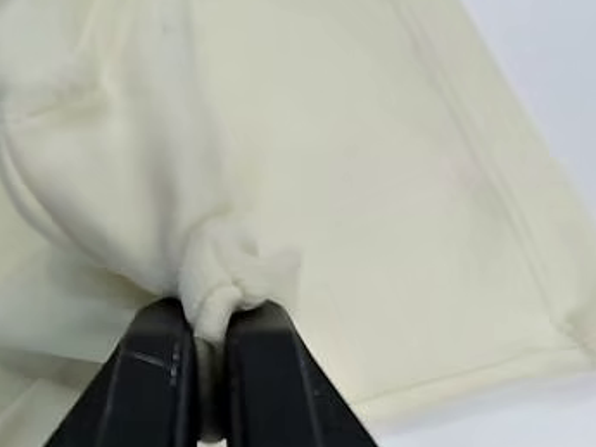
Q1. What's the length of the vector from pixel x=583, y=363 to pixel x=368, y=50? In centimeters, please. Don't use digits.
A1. Eleven centimetres

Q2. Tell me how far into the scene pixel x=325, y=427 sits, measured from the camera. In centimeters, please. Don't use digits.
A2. Six centimetres

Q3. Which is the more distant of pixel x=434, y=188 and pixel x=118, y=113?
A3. Pixel x=434, y=188

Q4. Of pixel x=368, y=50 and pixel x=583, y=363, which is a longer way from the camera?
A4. Pixel x=368, y=50

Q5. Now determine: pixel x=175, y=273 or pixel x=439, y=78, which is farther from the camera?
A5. Pixel x=439, y=78

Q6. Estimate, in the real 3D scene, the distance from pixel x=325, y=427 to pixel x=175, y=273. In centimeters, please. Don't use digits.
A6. Four centimetres

